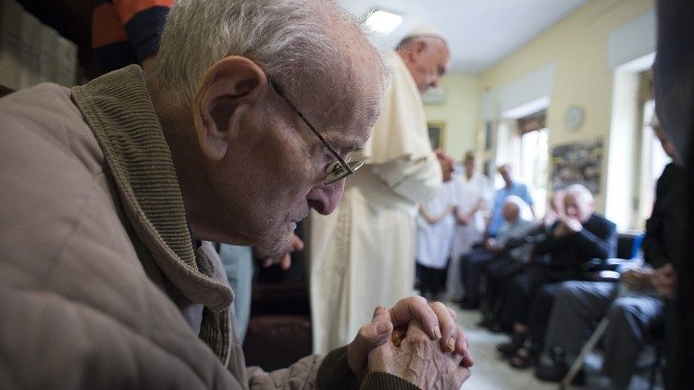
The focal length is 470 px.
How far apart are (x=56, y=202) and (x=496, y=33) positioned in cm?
629

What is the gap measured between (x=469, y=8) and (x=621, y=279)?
11.7 ft

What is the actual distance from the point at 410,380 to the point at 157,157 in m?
0.48

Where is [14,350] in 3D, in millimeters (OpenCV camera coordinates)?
(-227, 106, 325)

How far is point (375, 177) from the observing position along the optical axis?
1.85m

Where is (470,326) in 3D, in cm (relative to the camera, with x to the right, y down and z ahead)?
(108, 115, 417)

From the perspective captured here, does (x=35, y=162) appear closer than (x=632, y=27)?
Yes

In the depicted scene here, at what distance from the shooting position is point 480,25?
5680mm

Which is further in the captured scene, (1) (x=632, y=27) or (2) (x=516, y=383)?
(1) (x=632, y=27)

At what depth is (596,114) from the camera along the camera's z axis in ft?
15.6

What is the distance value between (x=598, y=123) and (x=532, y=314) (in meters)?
2.41

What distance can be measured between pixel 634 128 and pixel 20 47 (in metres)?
4.80

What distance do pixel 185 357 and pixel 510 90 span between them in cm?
691

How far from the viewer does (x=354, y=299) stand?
1.77 meters

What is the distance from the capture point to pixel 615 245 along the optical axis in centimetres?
358

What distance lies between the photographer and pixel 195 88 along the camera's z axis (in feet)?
1.93

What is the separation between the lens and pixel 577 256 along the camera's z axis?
333 cm

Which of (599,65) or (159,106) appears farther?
(599,65)

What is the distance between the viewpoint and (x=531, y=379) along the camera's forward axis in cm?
287

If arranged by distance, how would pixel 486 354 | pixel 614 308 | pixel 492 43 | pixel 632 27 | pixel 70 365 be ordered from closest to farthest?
1. pixel 70 365
2. pixel 614 308
3. pixel 486 354
4. pixel 632 27
5. pixel 492 43

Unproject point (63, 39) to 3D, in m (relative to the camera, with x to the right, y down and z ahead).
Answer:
(-0.89, -0.49, 1.50)

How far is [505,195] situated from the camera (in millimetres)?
5582

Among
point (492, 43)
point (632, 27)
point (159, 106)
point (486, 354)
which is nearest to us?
point (159, 106)
